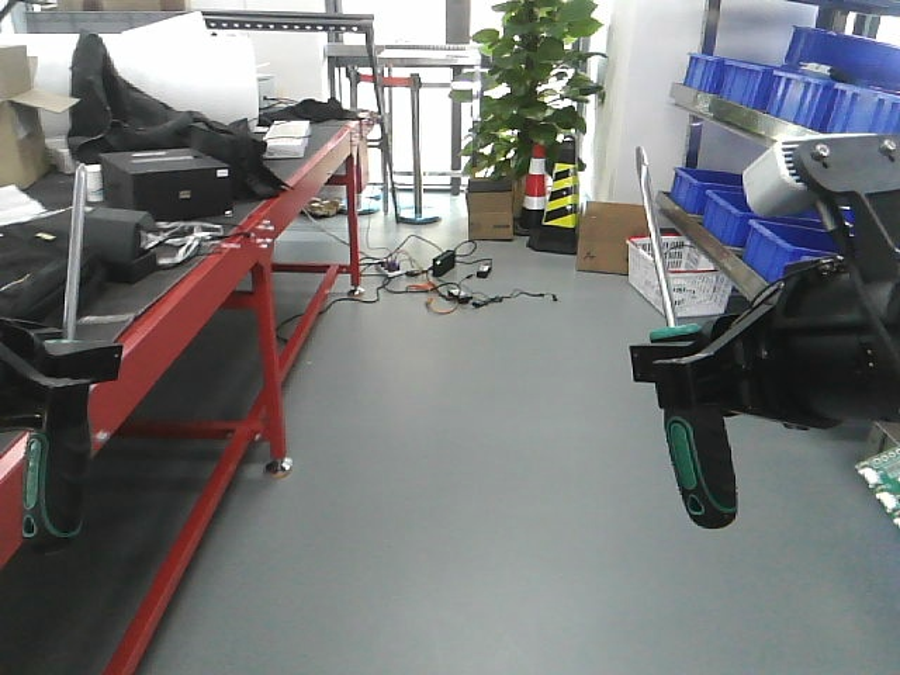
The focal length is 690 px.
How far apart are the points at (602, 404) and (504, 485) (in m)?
0.549
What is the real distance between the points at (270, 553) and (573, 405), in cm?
112.9
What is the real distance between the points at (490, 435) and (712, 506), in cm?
192.0
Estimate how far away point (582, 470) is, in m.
2.099
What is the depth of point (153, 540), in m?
1.853
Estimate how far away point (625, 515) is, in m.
1.916
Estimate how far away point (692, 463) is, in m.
0.365
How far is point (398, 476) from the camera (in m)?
2.075
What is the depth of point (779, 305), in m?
0.294
